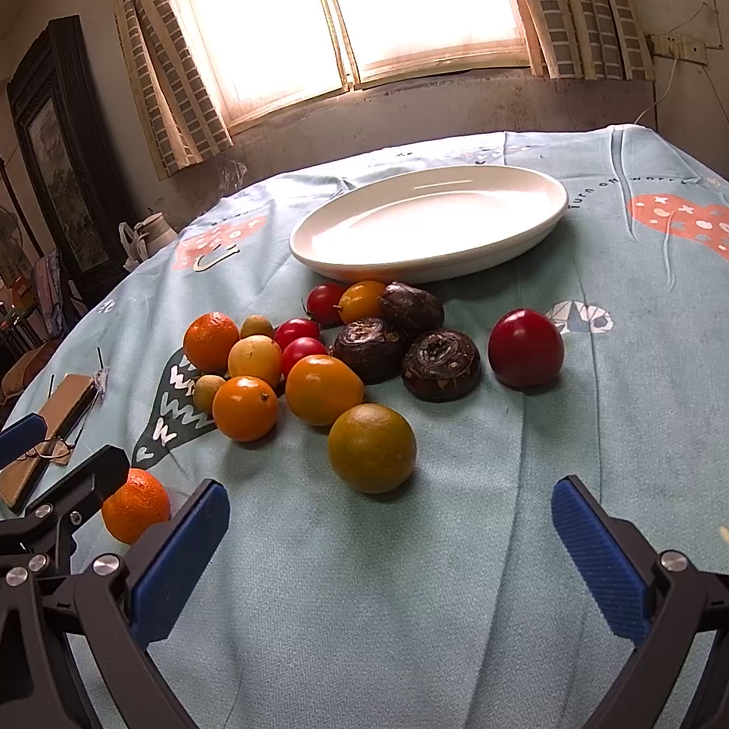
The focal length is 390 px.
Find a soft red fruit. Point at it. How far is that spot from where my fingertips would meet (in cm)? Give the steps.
Where the fingertips would meet: at (396, 477), depth ≈ 12.9 cm
Soft red fruit: at (525, 342), depth ≈ 17.5 cm
Forward = object depth - fingertip depth = 17.5 - 12.9 = 4.6 cm
Right of the fingertips ≈ 6.1 cm
Down from the fingertips ≈ -5.0 cm
Total distance = √(forward² + right² + down²) = √(4.6² + 6.1² + (-5.0)²) = 9.1 cm
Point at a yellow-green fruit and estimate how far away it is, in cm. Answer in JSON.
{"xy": [207, 384], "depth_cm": 23.0}
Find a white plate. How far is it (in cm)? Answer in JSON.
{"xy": [437, 222], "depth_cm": 35.0}
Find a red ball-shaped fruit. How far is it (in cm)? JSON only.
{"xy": [298, 327], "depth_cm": 24.9}
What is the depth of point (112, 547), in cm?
16.9
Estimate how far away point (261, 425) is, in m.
0.20
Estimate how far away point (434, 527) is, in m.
0.15
